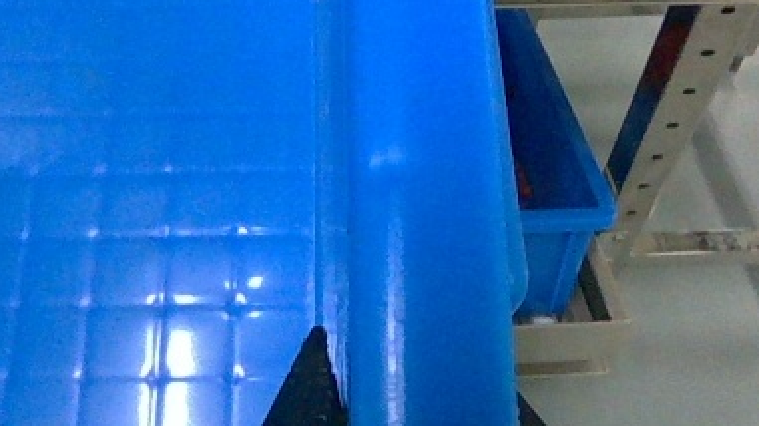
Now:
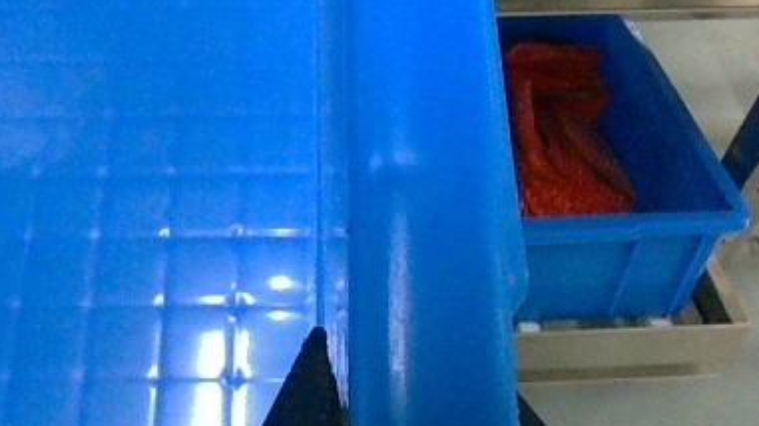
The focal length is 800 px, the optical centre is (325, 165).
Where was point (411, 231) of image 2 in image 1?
moved
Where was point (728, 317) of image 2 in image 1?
[608, 314]
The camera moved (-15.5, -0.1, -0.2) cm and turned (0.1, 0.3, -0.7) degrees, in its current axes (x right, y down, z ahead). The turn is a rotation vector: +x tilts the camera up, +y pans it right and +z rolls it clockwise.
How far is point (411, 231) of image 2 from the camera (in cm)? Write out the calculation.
Match in image 1: it moved, so can't triangulate
Estimated depth ≈ 8.1 cm
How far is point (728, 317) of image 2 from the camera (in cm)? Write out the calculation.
Match in image 1: (608, 314)
Lens distortion: small
Corrected for the turn = (608, 314) rotated by (-0.1, -0.3, 0.7) degrees = (602, 319)
Parallax in x = 602 − 728 = -126 px
Pixels from centre = 602 − 325 = 277 px
Depth = (focal length × move right − pixels from centre × move ahead) ÷ parallax = (800 × (-15.5) − 277 × (-0.2)) ÷ (-126) = (-12400 − (-55.4)) ÷ (-126) = -12344.6 ÷ (-126) = 98.0 cm
